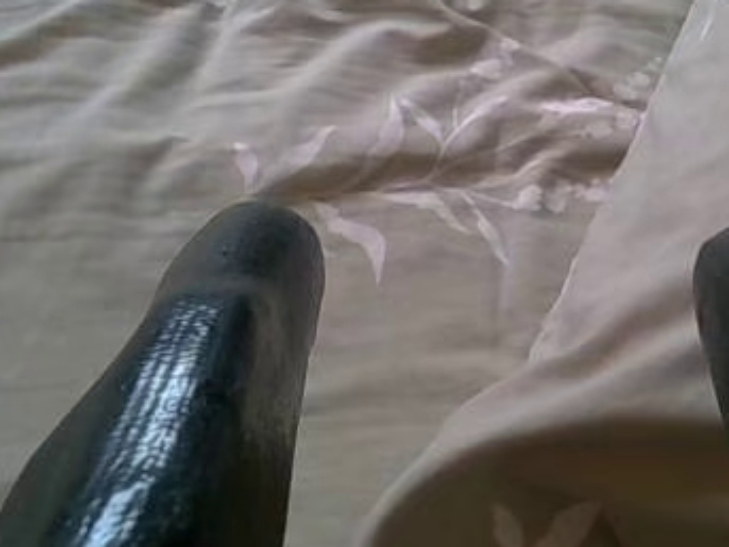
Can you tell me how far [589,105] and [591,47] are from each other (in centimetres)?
4.0

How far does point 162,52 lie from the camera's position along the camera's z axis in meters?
0.415

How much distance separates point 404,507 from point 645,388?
80mm

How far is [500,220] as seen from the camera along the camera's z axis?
37.9cm

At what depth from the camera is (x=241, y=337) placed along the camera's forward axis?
0.072 meters

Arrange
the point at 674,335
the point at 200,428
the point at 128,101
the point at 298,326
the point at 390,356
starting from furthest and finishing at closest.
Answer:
the point at 128,101 → the point at 390,356 → the point at 674,335 → the point at 298,326 → the point at 200,428

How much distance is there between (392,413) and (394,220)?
8.7cm

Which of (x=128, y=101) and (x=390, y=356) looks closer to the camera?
(x=390, y=356)

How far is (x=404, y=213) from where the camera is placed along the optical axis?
1.241 ft

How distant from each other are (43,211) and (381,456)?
0.571 ft

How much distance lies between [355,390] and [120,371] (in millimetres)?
272

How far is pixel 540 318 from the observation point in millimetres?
357

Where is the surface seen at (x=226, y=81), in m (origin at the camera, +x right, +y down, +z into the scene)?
(-0.065, -0.090, 0.408)

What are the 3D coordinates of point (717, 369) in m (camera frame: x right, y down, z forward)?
(0.041, 0.011, 0.099)

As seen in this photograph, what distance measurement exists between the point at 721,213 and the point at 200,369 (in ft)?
0.790

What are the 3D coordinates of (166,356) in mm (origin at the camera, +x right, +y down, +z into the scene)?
(-15, 6, 69)

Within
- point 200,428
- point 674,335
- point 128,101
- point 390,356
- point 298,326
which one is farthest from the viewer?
point 128,101

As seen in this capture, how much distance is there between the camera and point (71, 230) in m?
0.368

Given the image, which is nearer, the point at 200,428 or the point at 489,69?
the point at 200,428

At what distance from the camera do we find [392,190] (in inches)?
15.07

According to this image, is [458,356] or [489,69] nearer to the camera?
[458,356]

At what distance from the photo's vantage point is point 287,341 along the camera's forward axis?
87 millimetres

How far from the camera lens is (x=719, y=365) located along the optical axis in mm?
98
